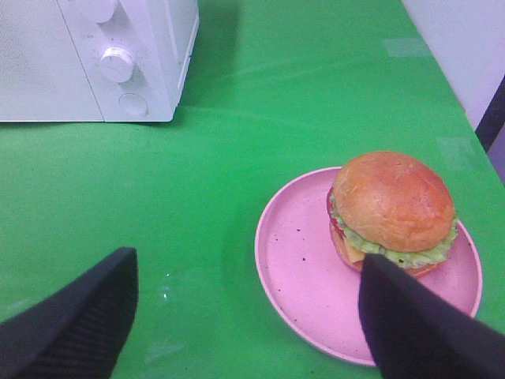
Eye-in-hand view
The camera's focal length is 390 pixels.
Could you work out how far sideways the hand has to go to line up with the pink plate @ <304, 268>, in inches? Something like 2.2in to the right.
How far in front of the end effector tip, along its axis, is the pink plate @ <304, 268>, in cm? Around 22.6cm forward.
